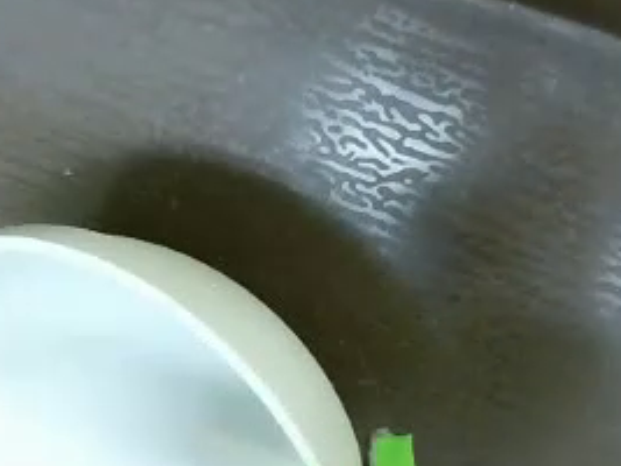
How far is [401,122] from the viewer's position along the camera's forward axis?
0.541 feet

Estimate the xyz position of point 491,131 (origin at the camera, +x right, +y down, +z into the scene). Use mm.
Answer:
(35, -20, 161)

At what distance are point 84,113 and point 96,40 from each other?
1.7 cm

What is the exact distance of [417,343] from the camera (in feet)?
0.58

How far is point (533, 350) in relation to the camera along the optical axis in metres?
0.17

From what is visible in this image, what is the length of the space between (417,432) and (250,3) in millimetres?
99

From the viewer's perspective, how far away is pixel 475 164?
0.538ft

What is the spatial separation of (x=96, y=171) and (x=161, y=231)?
0.02 meters

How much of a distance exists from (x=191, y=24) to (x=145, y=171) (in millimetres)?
35

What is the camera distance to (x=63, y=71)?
18.4 cm

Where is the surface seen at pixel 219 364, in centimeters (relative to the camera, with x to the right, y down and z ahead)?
(-1.8, 2.6, 16.6)

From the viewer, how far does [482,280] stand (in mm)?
170

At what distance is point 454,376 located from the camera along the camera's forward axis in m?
0.18

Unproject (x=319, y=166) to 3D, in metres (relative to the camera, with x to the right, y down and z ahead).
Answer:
(0.002, -0.014, 0.173)

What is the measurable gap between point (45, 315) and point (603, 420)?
119 mm

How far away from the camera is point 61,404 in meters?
0.18

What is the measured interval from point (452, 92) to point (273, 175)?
0.04 m

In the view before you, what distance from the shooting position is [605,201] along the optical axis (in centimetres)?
15.8
